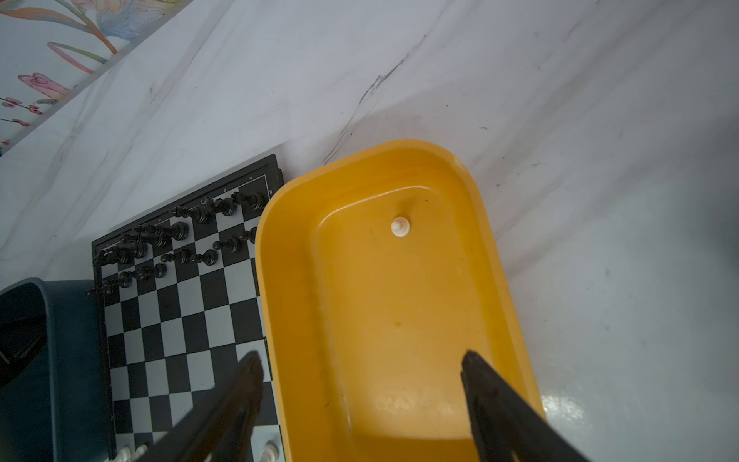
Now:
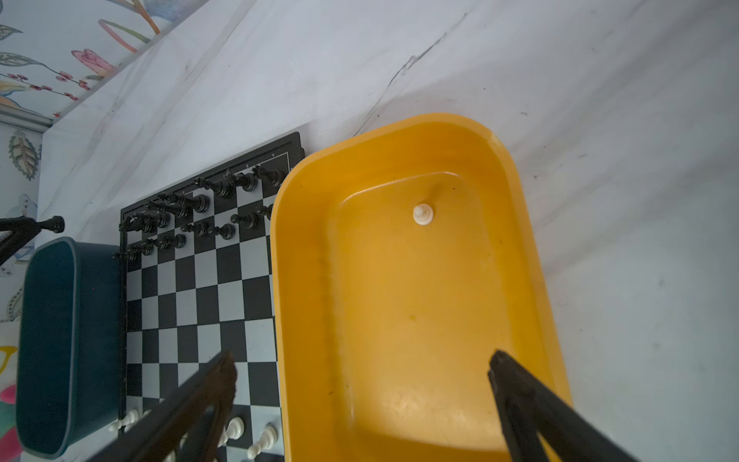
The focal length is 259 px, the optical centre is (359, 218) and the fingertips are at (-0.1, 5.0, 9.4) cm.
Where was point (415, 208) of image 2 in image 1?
[392, 223]
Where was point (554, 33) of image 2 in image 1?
[505, 53]
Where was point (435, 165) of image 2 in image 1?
[408, 181]
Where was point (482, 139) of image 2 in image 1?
[446, 163]
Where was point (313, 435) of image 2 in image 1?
[313, 447]
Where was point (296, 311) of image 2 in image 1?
[288, 329]
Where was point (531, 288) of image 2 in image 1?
[496, 291]
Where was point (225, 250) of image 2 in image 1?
[209, 275]
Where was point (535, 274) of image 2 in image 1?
[499, 278]
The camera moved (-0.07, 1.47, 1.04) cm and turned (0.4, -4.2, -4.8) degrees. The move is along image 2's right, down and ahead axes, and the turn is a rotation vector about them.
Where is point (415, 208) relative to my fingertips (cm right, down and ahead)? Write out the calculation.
In image 1: (392, 223)
Lens distortion: small
With the camera's turn undone = (392, 223) rotated by (-0.4, 4.2, 4.8) degrees = (411, 228)
Disparity in y = 228 - 208 = 20 px
Pixels from centre = 228 - 218 = 10 px
Depth = (focal length * move down - pixels from centre * move ahead) / disparity = (259 * 1.47 - 10 * 1.04) / 20 = (380.73 - 10.4) / 20 = 370.33 / 20 = 18.5 cm
Right of the camera = (x - centre x) * depth / focal length = (415 - 359) * 18.5 / 259 = 4.0 cm
Down from the camera = (y - centre y) * depth / focal length = (208 - 218) * 18.5 / 259 = -0.7 cm
Offset = (right, down, depth) - fingertips = (4.0, -0.7, 18.5) - (-0.1, 5.0, 9.4) = (4.1, -5.7, 9.1) cm
Between the fingers? no
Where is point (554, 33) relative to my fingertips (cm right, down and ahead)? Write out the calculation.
In image 1: (505, 53)
Lens distortion: small
With the camera's turn undone = (505, 53) rotated by (-0.4, 4.2, 4.8) degrees = (545, 62)
Disparity in y = 62 - 33 = 29 px
Pixels from centre = 62 - 218 = -156 px
Depth = (focal length * move down - pixels from centre * move ahead) / disparity = (259 * 1.47 - (-156) * 1.04) / 29 = (380.73 - (-162.24)) / 29 = 542.97 / 29 = 18.7 cm
Right of the camera ~ 14.2 cm
Down from the camera ~ -12.5 cm
Offset = (right, down, depth) - fingertips = (14.2, -12.5, 18.7) - (-0.1, 5.0, 9.4) = (14.3, -17.5, 9.3) cm
Between the fingers? no
